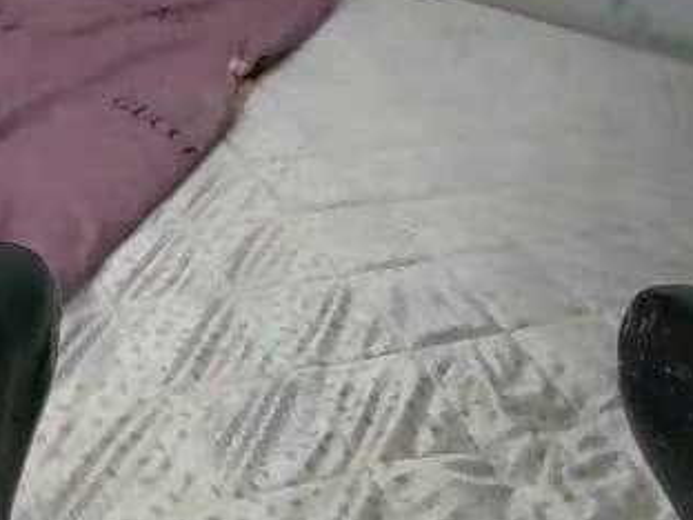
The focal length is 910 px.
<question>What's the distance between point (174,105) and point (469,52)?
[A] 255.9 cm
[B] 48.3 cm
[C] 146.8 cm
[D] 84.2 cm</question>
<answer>B</answer>
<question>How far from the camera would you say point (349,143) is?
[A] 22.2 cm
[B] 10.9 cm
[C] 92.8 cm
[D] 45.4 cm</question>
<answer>C</answer>
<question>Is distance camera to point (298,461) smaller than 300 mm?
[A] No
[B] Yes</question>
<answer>A</answer>
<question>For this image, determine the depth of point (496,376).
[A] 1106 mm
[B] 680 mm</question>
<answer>B</answer>
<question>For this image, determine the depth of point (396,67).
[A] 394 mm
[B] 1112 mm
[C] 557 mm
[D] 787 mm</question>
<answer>B</answer>
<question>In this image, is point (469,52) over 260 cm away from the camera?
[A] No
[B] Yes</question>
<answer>A</answer>
